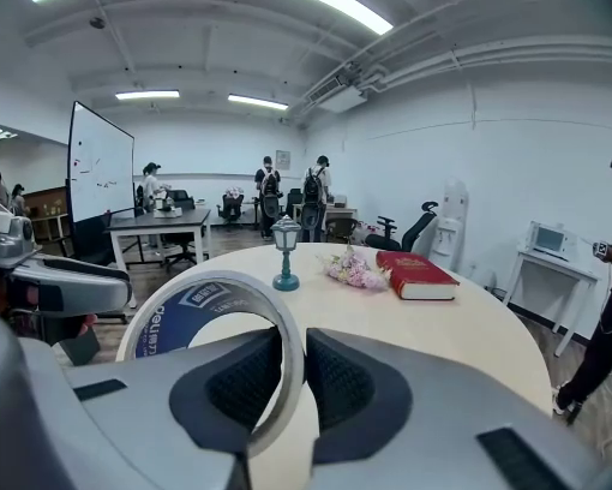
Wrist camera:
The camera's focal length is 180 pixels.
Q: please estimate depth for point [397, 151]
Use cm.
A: 277 centimeters
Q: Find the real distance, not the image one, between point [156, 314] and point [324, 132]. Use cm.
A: 542 centimeters
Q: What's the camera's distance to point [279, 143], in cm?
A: 488 centimeters
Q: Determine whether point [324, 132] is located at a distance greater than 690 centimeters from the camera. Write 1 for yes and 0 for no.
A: 0
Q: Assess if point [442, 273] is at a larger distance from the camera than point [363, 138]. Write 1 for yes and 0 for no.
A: 0
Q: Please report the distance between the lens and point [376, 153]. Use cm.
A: 317 centimeters
